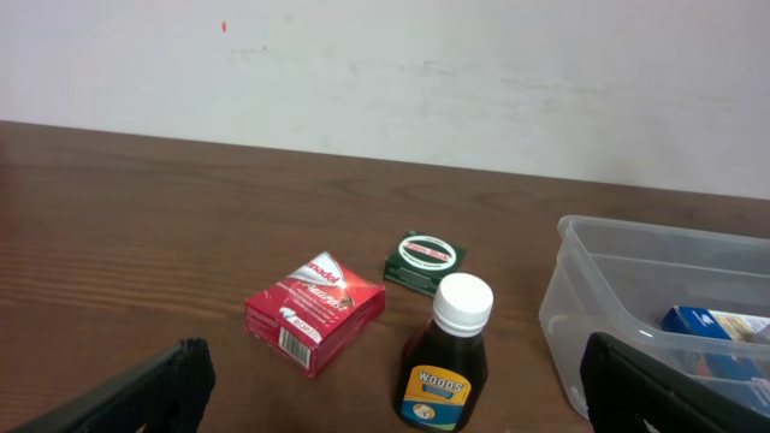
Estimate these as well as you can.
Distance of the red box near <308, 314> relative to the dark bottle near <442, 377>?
Approximately 4.2 inches.
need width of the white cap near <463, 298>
I'd say 1.1 inches.
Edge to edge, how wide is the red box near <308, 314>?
About 3.2 inches.
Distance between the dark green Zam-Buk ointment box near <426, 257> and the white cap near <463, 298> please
Straight line: 6.6 inches.
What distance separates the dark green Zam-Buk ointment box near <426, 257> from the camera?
I'd say 14.6 inches.
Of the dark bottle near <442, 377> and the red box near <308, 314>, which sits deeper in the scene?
That would be the red box.
